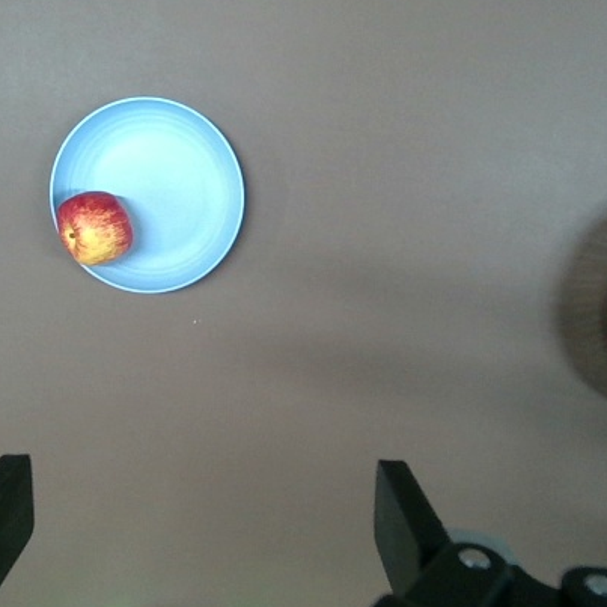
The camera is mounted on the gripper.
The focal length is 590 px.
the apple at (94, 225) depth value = 56 cm
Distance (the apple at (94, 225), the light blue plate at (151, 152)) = 10 cm
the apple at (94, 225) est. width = 7 cm
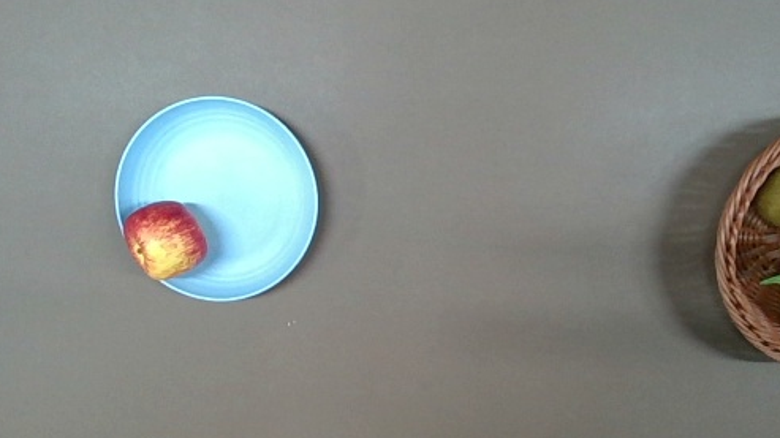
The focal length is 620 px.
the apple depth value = 56 cm
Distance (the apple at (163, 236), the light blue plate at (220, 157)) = 10 cm
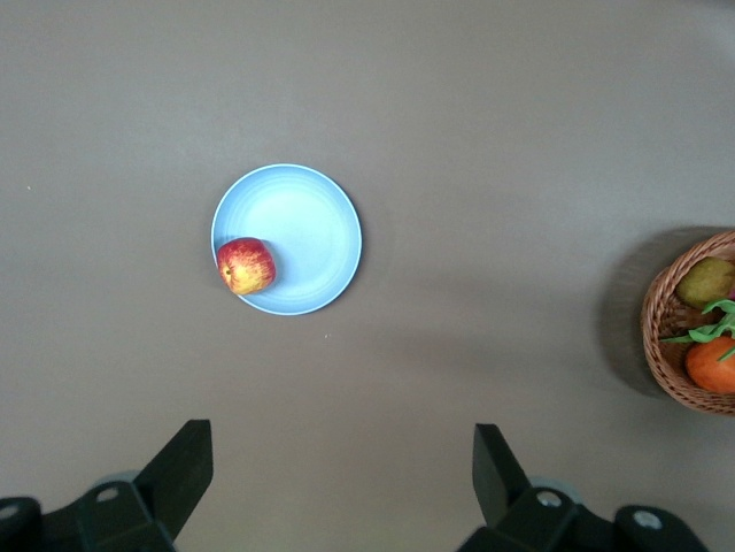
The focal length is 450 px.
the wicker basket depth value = 59 cm
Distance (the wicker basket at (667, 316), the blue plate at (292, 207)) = 53 cm
